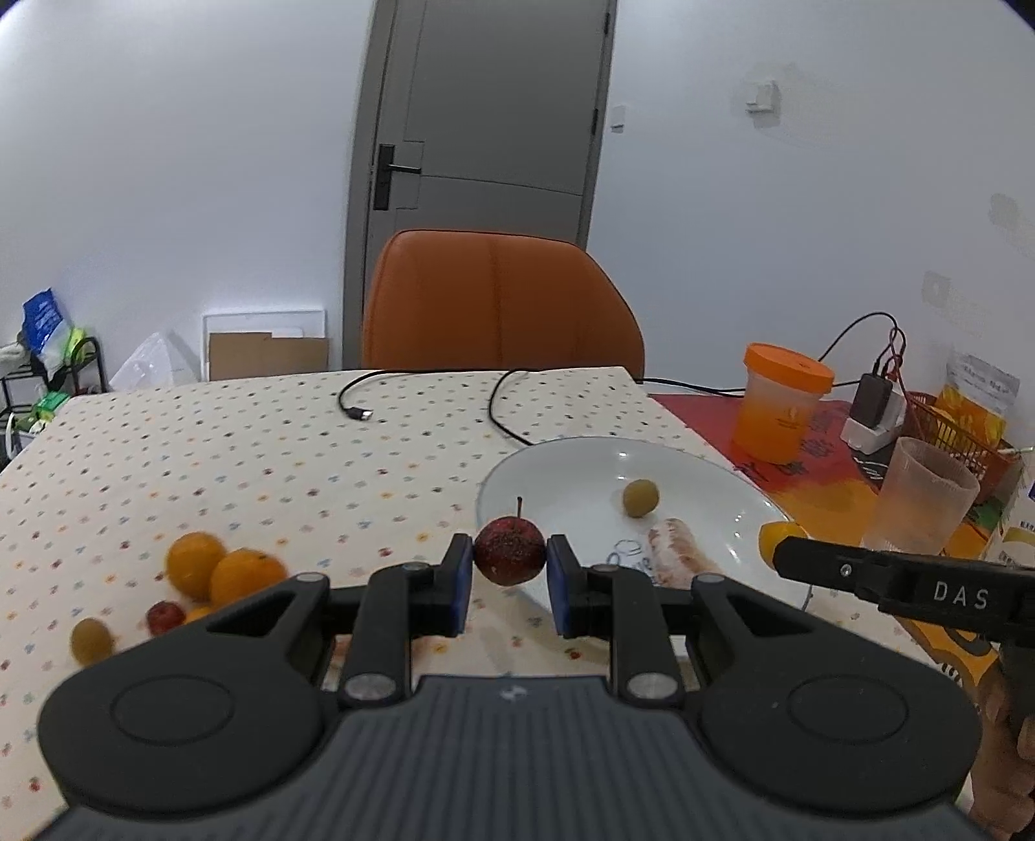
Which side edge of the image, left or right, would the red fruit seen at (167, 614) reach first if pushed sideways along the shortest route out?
left
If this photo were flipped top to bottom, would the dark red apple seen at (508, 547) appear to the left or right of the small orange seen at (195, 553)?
right
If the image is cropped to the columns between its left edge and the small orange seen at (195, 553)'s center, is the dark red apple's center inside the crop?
no
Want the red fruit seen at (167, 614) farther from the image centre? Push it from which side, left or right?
right
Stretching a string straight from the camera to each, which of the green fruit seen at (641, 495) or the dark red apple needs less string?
the dark red apple
